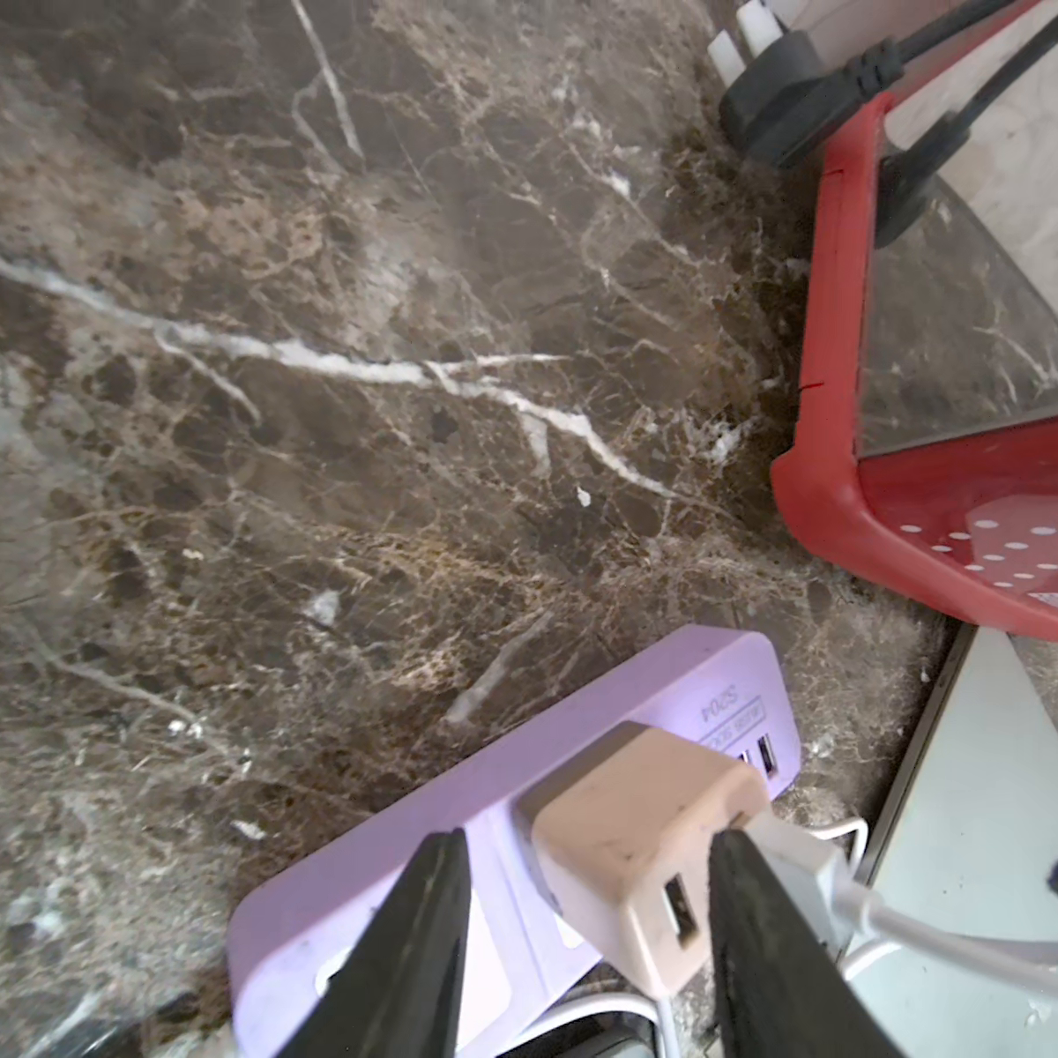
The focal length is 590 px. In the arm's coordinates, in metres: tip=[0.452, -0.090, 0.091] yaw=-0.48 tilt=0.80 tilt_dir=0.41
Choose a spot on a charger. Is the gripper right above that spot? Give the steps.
Charger: at (636, 872)
Spot straight below the gripper: (427, 758)
Error right in the image: about 0.013 m
Error up in the image: about -0.006 m
Image right, in the arm's axes = (cos(yaw), sin(yaw)) = (cos(-0.48), sin(-0.48)) = (0.887, -0.462)
Image up, in the arm's axes = (-sin(yaw), cos(yaw)) = (0.462, 0.887)
Move = error right * image right + error up * image up = 0.013 * (0.887, -0.462) + (-0.006) * (0.462, 0.887) = (0.009, -0.011) m
Target = tip + move = (0.452, -0.090) + (0.009, -0.011) = (0.461, -0.101) m
Distance to move = sqrt(0.009^2 + (-0.011)^2) = 0.014 m
Lined up (within 0.02 m)? 0.014 < 0.02, so yes
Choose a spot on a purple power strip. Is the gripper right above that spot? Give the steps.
Purple power strip: at (614, 697)
Spot straight below the gripper: (427, 758)
Error right in the image: about 0.047 m
Error up in the image: about 0.013 m
Image right, in the arm's axes = (cos(yaw), sin(yaw)) = (cos(-0.48), sin(-0.48)) = (0.887, -0.462)
Image up, in the arm's axes = (-sin(yaw), cos(yaw)) = (0.462, 0.887)
Move = error right * image right + error up * image up = 0.047 * (0.887, -0.462) + 0.013 * (0.462, 0.887) = (0.048, -0.010) m
Target = tip + move = (0.452, -0.090) + (0.048, -0.010) = (0.500, -0.100) m
Distance to move = sqrt(0.048^2 + (-0.010)^2) = 0.049 m
Lined up (within 0.02 m)? 0.049 >= 0.02, so no
